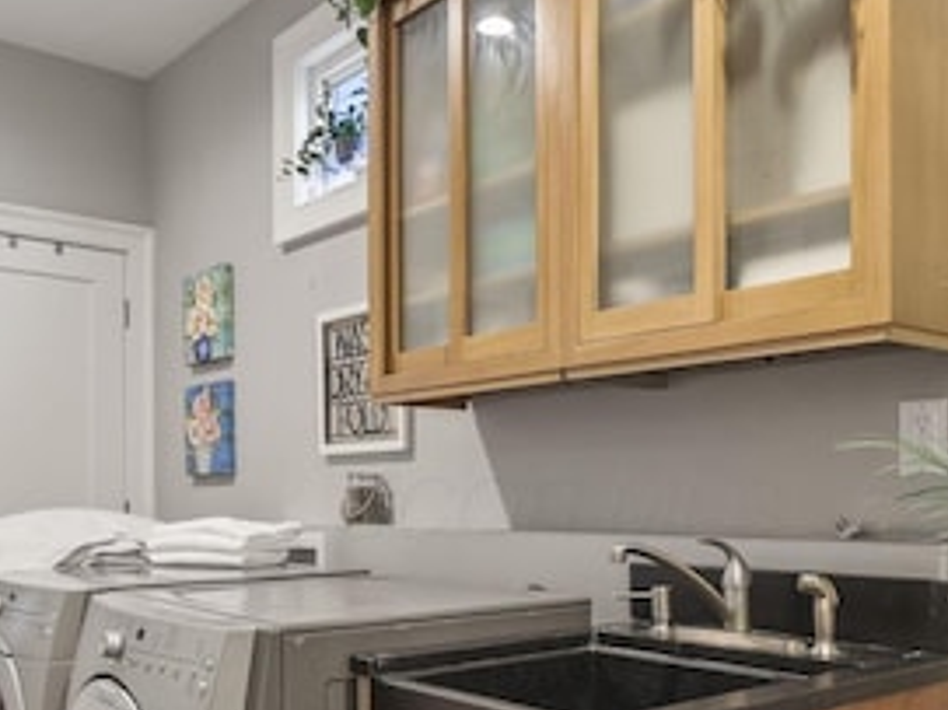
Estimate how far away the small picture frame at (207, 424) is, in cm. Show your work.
Opposite edges: (209, 378), (210, 482)
True span ≈ 36.1 cm
Apparent span = √((210 - 209)² + (482 - 378)²) = 104 px
Focal length ≈ 1030 px
Depth = focal length · true span / apparent span = 1030 · 36.1 / 104 = 357.5 cm
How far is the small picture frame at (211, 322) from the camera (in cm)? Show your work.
Opposite edges: (210, 265), (210, 367)
True span ≈ 35.6 cm
Apparent span = 367 - 265 = 102 px
Depth = focal length · true span / apparent span = 1030 · 35.6 / 102 = 359.5 cm
